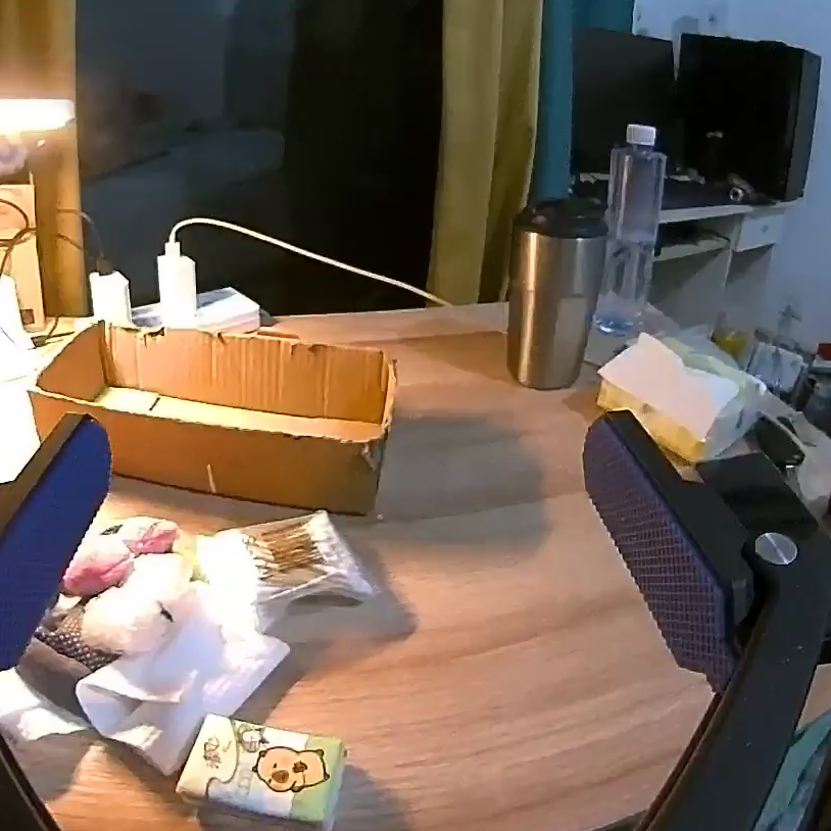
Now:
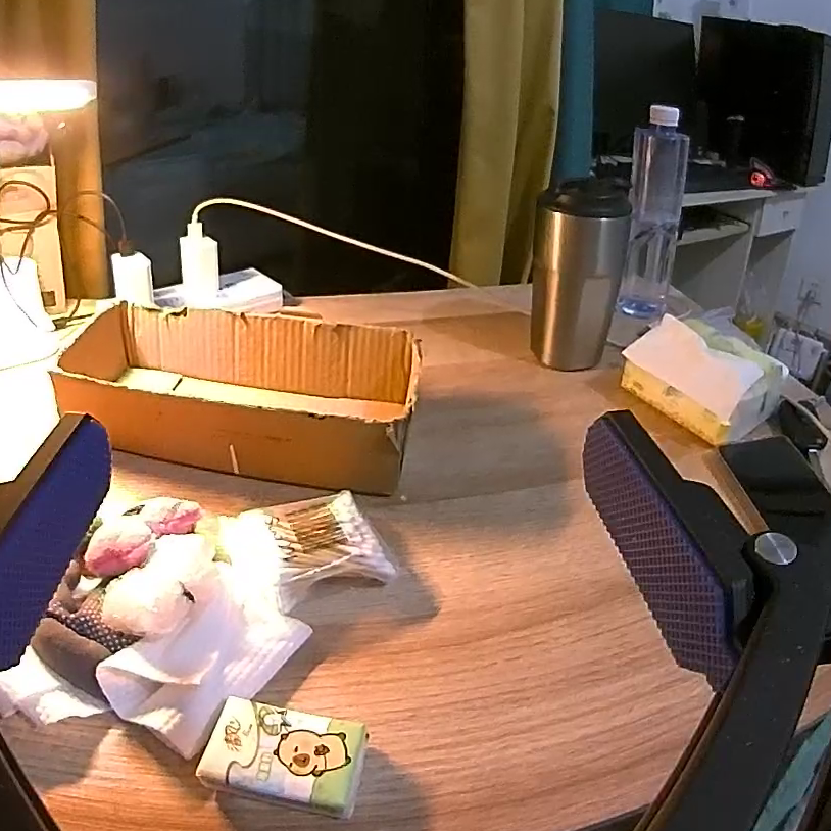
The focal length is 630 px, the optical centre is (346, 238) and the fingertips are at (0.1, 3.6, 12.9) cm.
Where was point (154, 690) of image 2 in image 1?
[134, 708]
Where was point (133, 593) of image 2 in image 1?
[111, 612]
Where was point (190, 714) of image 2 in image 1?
[169, 731]
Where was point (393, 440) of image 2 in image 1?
[369, 460]
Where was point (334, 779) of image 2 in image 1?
[312, 795]
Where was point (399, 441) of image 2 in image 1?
[375, 461]
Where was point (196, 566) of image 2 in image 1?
[174, 585]
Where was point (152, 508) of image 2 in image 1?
[130, 528]
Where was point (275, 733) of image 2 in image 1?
[253, 750]
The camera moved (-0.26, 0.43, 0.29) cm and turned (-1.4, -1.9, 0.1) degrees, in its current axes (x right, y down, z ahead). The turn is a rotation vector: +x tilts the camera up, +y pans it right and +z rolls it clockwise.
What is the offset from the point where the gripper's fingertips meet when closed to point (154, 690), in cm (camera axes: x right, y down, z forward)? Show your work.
Same point in image 1: (134, 708)
Lens distortion: too large to triangulate
Estimated depth ≈ 22.9 cm
Right of the camera ≈ -9.0 cm
Down from the camera ≈ 21.2 cm
From the fingertips = (right, down, depth) − fingertips = (-9.0, 21.2, 22.9) − (0.1, 3.6, 12.9) = (-9.1, 17.6, 10.0) cm
Would the fingertips close on that exact spot? no
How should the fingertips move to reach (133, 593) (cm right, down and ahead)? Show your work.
Same point in image 1: (111, 612)
Lens distortion: too large to triangulate
Estimated depth ≈ 25.8 cm
Right of the camera ≈ -10.4 cm
Down from the camera ≈ 17.3 cm
From the fingertips = (right, down, depth) − fingertips = (-10.4, 17.3, 25.8) − (0.1, 3.6, 12.9) = (-10.5, 13.7, 12.9) cm
Would the fingertips close on that exact spot? no
